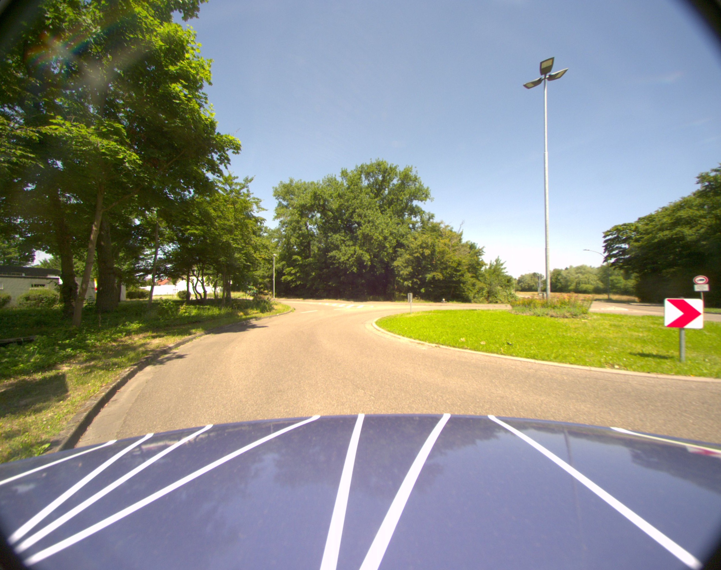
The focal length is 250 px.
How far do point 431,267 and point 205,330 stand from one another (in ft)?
74.8

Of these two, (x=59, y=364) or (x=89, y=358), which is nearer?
(x=59, y=364)

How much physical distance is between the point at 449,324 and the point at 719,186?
27979 millimetres

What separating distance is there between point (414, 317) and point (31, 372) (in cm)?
1212

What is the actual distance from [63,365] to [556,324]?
13.1 meters

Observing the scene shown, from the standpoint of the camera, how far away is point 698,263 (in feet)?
82.8

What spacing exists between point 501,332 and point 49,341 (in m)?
12.2

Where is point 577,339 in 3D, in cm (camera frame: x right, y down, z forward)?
(582, 139, 684)

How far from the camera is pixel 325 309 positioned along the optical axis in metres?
20.7

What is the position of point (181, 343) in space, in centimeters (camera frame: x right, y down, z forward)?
(-551, 169, 774)

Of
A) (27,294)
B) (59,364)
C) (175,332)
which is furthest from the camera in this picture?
(27,294)

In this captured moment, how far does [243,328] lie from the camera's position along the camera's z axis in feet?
37.4

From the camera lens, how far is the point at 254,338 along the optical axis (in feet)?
29.0

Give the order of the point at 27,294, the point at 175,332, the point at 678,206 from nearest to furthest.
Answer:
the point at 175,332, the point at 27,294, the point at 678,206

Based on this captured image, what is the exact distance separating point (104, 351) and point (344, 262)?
2705 cm

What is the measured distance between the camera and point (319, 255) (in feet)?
121

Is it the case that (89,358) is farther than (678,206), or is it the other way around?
(678,206)

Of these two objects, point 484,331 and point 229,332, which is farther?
point 229,332

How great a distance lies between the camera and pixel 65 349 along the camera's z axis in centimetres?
606

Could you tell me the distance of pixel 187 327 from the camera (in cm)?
1081

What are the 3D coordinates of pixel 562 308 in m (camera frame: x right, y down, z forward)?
(7.49, 0.76, 9.48)

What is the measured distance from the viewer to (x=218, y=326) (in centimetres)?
1101

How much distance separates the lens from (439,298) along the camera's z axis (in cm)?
2825
